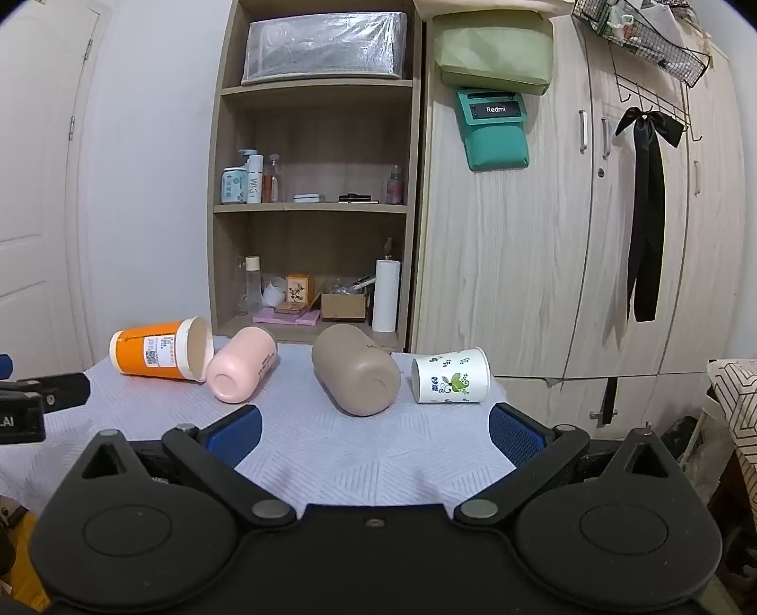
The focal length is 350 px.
the pink cup at pixel (245,359) est. width:
56 mm.
camera depth of the pink cup at pixel (245,359):
373 mm.
